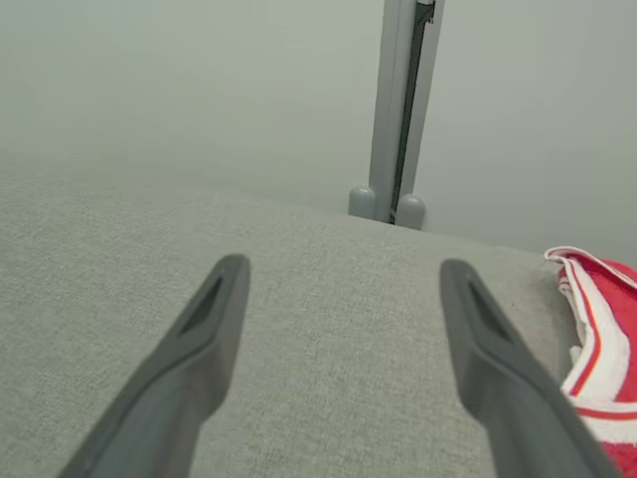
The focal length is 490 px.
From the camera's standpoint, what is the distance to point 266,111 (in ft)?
2.242

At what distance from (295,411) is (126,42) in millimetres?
648

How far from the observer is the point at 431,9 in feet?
1.786

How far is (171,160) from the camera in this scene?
79.0 centimetres

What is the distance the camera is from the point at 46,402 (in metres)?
0.242

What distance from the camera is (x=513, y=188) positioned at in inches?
24.18

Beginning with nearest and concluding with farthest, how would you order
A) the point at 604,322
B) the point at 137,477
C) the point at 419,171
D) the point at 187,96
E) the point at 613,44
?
the point at 137,477 < the point at 604,322 < the point at 613,44 < the point at 419,171 < the point at 187,96

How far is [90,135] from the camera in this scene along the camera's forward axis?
2.706 feet

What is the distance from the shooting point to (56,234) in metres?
0.369

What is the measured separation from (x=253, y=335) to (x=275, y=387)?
0.133 feet

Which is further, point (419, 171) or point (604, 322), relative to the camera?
point (419, 171)

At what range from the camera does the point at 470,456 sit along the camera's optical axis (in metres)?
0.220

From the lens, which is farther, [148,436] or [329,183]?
[329,183]

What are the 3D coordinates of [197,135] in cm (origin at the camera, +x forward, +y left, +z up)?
(74.7, 18.3, 15.7)

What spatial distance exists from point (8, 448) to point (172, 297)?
0.379 feet

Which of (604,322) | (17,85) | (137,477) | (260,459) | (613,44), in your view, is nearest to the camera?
(137,477)

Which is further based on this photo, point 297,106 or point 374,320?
point 297,106

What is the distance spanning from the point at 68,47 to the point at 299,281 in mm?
638

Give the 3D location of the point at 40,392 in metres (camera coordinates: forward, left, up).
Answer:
(0.247, 0.139, -0.076)

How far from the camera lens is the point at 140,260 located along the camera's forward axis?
13.47 inches

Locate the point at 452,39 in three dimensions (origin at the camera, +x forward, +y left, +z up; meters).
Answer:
(0.549, -0.154, 0.230)

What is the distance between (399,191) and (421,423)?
476mm

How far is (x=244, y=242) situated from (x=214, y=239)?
23mm
